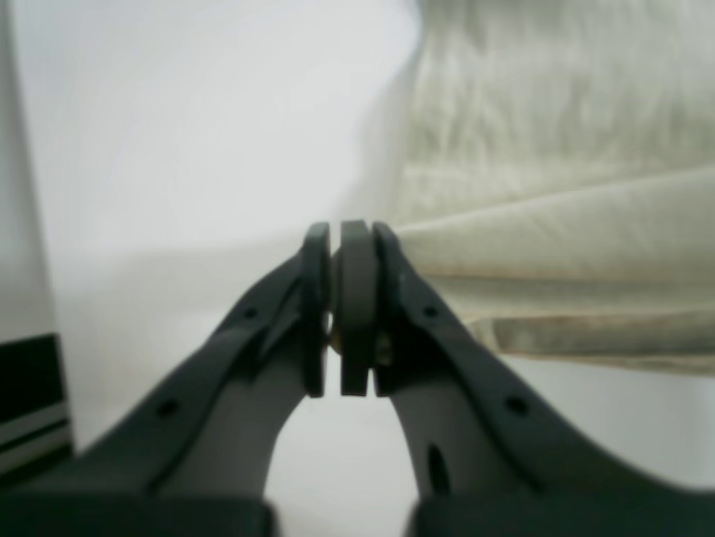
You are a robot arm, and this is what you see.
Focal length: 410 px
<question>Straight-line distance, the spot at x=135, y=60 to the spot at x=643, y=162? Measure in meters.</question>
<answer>0.280 m.</answer>
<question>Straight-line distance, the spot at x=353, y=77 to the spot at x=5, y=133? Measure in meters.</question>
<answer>0.373 m.</answer>
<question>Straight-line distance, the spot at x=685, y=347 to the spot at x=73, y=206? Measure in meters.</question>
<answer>0.361 m.</answer>
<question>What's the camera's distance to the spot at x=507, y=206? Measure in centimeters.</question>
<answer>19.0 cm.</answer>
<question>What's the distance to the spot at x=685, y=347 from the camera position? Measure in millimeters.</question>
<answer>171 mm.</answer>
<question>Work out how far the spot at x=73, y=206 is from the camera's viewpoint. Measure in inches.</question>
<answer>10.9 in.</answer>
